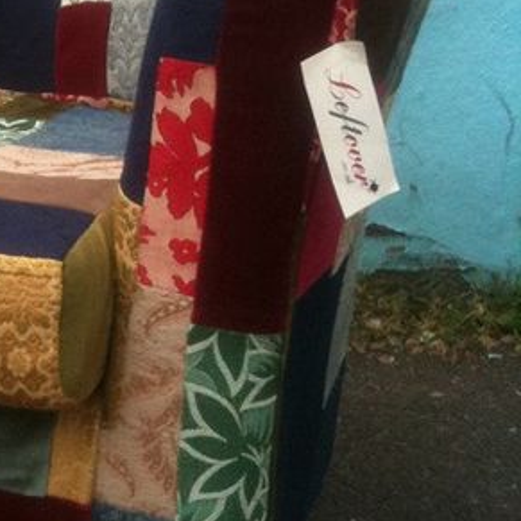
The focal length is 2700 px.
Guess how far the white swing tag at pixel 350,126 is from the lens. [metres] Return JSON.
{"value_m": 1.72}
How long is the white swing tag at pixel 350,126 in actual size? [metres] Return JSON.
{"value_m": 0.11}
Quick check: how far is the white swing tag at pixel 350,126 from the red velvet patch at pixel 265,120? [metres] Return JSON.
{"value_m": 0.05}
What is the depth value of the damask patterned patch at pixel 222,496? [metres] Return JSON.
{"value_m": 1.80}
